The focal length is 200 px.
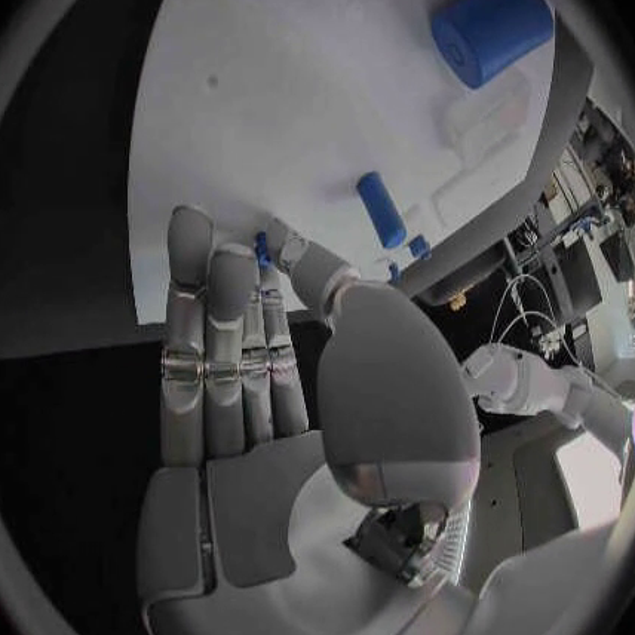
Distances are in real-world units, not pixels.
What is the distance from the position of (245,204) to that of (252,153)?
27 mm

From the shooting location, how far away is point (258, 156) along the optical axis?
0.257 feet

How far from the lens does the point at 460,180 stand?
0.494 feet

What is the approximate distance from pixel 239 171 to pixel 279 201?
0.102 feet

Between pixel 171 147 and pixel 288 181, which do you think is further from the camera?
pixel 288 181

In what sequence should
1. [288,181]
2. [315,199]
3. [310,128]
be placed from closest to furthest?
[310,128], [288,181], [315,199]

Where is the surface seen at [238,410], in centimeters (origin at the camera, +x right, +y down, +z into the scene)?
(-3.5, 3.4, 8.1)

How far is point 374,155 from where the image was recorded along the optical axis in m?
0.106

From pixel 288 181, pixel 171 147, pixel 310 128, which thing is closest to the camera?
pixel 171 147

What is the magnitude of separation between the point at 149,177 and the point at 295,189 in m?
0.077

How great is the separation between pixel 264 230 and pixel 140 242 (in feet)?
0.259

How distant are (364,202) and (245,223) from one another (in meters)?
0.073

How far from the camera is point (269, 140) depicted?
74 millimetres

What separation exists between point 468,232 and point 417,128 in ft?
1.091

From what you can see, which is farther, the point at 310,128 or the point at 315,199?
the point at 315,199

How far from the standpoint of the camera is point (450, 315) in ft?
8.188

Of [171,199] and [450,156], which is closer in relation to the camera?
[171,199]

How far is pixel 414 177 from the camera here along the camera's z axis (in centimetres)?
13.9

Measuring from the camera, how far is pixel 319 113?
72 mm

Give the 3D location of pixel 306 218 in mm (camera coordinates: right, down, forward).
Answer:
(-7, -55, 132)

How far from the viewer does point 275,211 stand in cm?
11.4

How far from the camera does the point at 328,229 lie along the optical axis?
15.6 centimetres

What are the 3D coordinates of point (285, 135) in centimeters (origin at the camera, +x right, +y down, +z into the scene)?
(-1.4, -6.6, 7.5)
